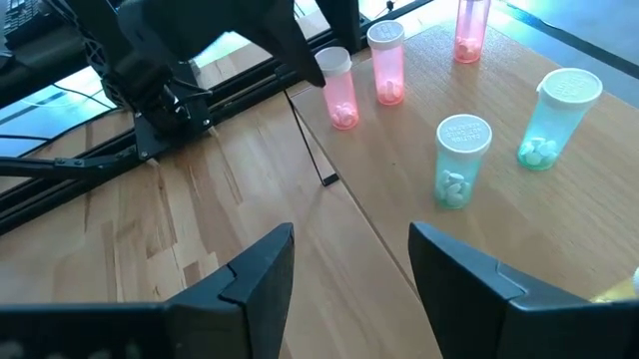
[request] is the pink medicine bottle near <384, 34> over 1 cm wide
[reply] Yes
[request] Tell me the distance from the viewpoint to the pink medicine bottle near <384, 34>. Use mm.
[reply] 227 mm
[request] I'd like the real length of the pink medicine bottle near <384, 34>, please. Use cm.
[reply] 6.4 cm
